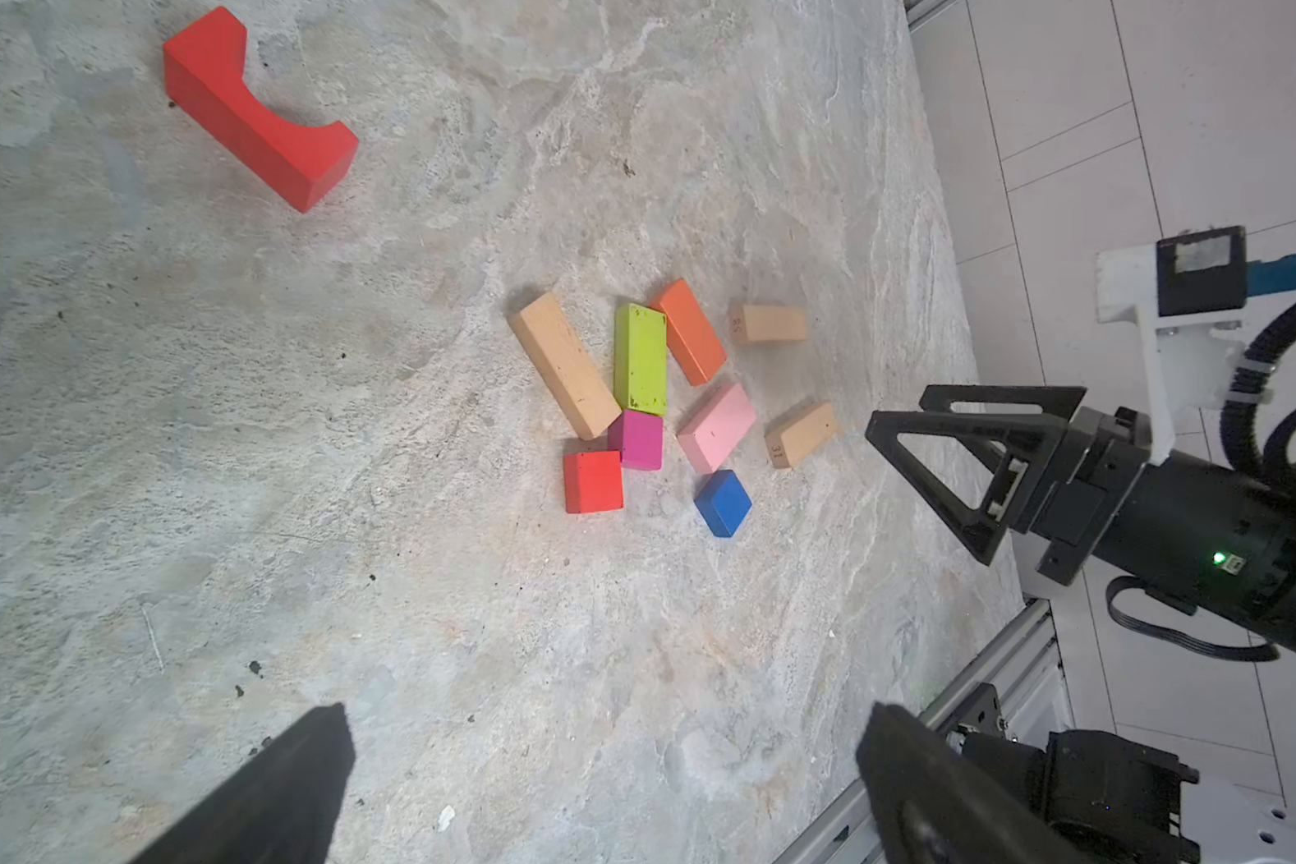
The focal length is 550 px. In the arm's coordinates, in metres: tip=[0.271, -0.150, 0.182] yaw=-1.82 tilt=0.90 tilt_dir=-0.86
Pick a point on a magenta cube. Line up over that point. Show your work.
Magenta cube: at (636, 429)
Going straight down, the gripper lands at: (353, 630)
Error right in the image ~ 0.139 m
Error up in the image ~ 0.094 m
Image right, in the arm's axes = (cos(yaw), sin(yaw)) = (cos(-1.82), sin(-1.82)) = (-0.247, -0.969)
Image up, in the arm's axes = (-sin(yaw), cos(yaw)) = (0.969, -0.247)
Move = error right * image right + error up * image up = 0.139 * (-0.247, -0.969) + 0.094 * (0.969, -0.247) = (0.057, -0.158) m
New position = tip + move = (0.271, -0.150) + (0.057, -0.158) = (0.328, -0.308) m
Distance to move = sqrt(0.057**2 + (-0.158)**2) = 0.168 m
Lined up before the move (within 0.02 m)? 0.168 >= 0.02, so no
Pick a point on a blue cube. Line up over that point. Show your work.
Blue cube: at (724, 503)
Going straight down, the gripper lands at: (353, 630)
Error right in the image ~ 0.212 m
Error up in the image ~ 0.057 m
Image right, in the arm's axes = (cos(yaw), sin(yaw)) = (cos(-1.82), sin(-1.82)) = (-0.247, -0.969)
Image up, in the arm's axes = (-sin(yaw), cos(yaw)) = (0.969, -0.247)
Move = error right * image right + error up * image up = 0.212 * (-0.247, -0.969) + 0.057 * (0.969, -0.247) = (0.003, -0.220) m
New position = tip + move = (0.271, -0.150) + (0.003, -0.220) = (0.274, -0.370) m
Distance to move = sqrt(0.003**2 + (-0.220)**2) = 0.220 m
Lined up before the move (within 0.02 m)? 0.220 >= 0.02, so no
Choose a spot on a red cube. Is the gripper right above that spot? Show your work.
Red cube: at (593, 473)
Going straight down, the gripper lands at: (353, 630)
Error right in the image ~ 0.110 m
Error up in the image ~ 0.068 m
Image right, in the arm's axes = (cos(yaw), sin(yaw)) = (cos(-1.82), sin(-1.82)) = (-0.247, -0.969)
Image up, in the arm's axes = (-sin(yaw), cos(yaw)) = (0.969, -0.247)
Move = error right * image right + error up * image up = 0.110 * (-0.247, -0.969) + 0.068 * (0.969, -0.247) = (0.039, -0.123) m
New position = tip + move = (0.271, -0.150) + (0.039, -0.123) = (0.310, -0.273) m
Distance to move = sqrt(0.039**2 + (-0.123)**2) = 0.129 m
Lined up (within 0.02 m)? 0.129 >= 0.02, so no
